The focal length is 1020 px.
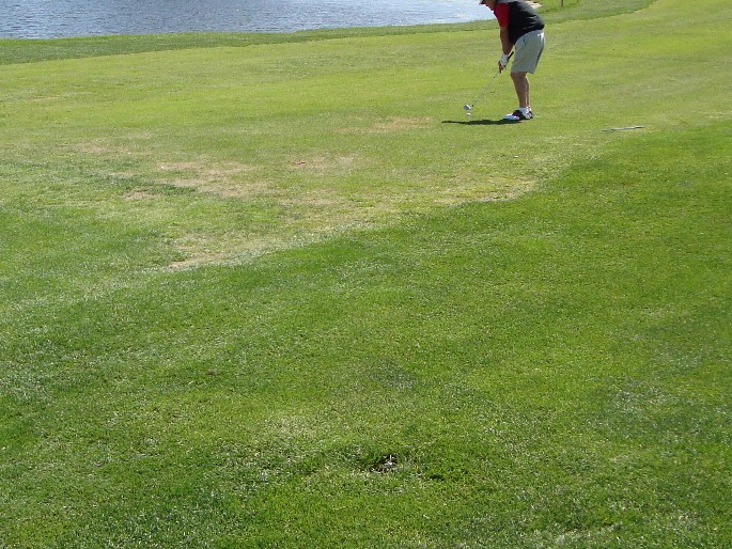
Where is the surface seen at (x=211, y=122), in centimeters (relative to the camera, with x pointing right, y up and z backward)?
(-253, 249, -1643)

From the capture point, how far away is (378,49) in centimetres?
2710

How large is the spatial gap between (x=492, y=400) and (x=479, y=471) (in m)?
0.85

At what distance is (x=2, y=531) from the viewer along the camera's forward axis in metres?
5.37

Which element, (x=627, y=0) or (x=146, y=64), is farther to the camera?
(x=627, y=0)

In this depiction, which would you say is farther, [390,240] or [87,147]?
[87,147]

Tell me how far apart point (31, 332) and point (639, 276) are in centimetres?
505

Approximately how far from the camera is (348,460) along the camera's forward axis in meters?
6.05

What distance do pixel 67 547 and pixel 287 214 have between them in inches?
244

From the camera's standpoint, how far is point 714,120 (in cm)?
1579

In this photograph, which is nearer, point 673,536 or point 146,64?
point 673,536

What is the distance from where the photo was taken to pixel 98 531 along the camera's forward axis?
17.7 feet

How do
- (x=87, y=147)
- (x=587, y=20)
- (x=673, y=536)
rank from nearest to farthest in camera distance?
1. (x=673, y=536)
2. (x=87, y=147)
3. (x=587, y=20)

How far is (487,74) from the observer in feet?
69.2

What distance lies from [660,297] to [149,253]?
15.1 feet

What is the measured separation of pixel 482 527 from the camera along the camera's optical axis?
5523 millimetres

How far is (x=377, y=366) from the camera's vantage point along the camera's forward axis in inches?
284

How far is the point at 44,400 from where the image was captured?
22.1 feet

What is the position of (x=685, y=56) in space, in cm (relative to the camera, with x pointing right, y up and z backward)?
(699, 488, -2357)

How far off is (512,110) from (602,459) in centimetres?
1157

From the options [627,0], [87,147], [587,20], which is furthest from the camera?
[627,0]

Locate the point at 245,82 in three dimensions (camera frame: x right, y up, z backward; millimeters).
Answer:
(-2552, 4050, -21260)

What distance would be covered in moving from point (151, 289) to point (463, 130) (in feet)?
25.3
